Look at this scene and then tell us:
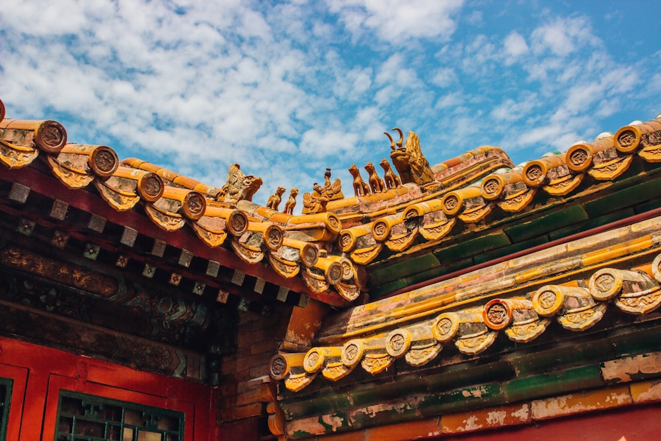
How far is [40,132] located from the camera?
459 centimetres

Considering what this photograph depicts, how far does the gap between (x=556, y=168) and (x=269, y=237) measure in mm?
2886

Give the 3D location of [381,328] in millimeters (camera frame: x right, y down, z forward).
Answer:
(525, 1126, 6660)

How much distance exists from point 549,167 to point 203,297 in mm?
3918

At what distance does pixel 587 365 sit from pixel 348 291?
278cm

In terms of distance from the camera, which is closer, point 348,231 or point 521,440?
point 521,440

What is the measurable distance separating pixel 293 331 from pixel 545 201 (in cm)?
294

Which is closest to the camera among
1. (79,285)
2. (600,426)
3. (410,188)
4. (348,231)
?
(600,426)

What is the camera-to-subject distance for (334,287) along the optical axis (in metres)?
6.95

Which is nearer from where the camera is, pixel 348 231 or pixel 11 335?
pixel 11 335

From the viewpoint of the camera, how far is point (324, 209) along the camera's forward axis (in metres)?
9.02

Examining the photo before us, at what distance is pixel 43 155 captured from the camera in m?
4.67

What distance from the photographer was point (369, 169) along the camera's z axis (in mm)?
11953

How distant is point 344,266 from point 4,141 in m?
3.64

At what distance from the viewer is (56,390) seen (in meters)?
6.01

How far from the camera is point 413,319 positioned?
6.45m

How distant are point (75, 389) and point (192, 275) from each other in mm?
1549

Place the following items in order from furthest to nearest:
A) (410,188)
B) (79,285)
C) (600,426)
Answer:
1. (410,188)
2. (79,285)
3. (600,426)

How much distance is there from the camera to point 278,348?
6.89 meters

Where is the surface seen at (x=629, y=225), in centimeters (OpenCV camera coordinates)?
(264, 4, 566)

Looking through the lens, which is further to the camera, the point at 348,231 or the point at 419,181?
the point at 419,181

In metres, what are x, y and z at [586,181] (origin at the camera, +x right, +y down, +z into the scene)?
(2.46, -0.37, 6.16)

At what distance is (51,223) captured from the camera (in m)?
5.33
